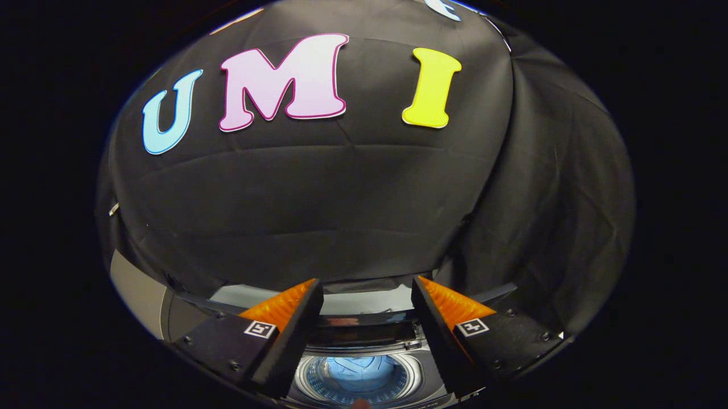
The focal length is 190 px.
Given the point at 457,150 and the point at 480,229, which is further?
the point at 480,229

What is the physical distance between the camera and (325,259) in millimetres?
708

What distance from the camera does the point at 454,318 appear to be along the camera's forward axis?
0.272 ft

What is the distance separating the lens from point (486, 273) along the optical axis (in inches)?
24.58

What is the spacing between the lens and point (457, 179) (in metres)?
0.58

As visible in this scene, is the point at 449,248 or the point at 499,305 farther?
the point at 449,248

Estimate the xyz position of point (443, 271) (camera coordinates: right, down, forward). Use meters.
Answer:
(0.401, 0.363, 0.886)

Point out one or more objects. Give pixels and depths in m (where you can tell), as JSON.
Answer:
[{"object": "grey panel", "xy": [139, 295]}, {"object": "black cloth wall", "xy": [342, 188], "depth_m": 0.536}, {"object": "washing machine", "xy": [364, 341]}, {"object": "light blue garment", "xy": [360, 368]}, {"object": "lid", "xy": [364, 301]}]

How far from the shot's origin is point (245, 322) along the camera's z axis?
0.06 metres

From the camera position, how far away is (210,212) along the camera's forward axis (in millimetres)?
482

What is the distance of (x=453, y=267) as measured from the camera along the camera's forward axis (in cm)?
81.5

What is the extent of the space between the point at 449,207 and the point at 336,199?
409 mm

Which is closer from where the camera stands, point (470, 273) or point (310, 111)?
point (310, 111)

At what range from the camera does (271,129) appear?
0.39m

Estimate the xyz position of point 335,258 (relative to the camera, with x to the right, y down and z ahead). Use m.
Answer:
(-0.127, 0.210, 0.714)

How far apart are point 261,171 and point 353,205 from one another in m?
0.30

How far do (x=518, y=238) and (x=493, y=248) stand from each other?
0.13 m

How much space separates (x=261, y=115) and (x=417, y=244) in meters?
0.75
